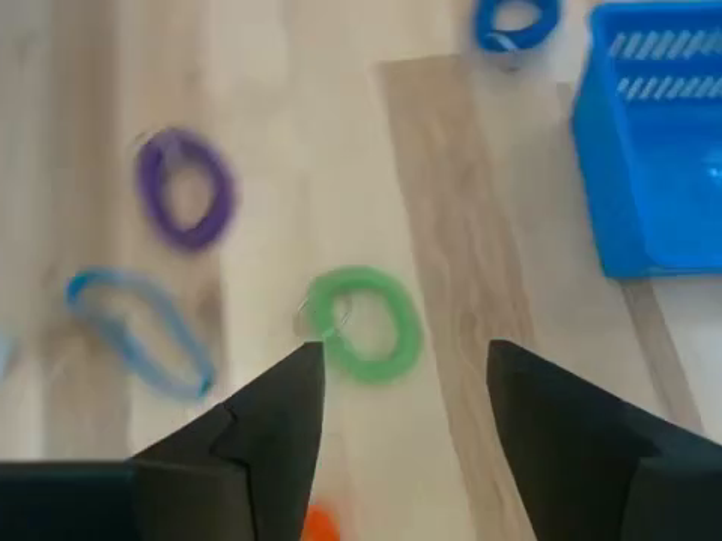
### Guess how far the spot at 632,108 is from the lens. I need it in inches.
The depth is 9.4 inches.

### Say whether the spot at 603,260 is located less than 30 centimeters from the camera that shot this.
yes

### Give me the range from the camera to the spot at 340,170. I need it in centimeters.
Close to 23.6 centimeters.

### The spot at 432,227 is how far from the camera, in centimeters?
Looks like 22.7 centimeters.

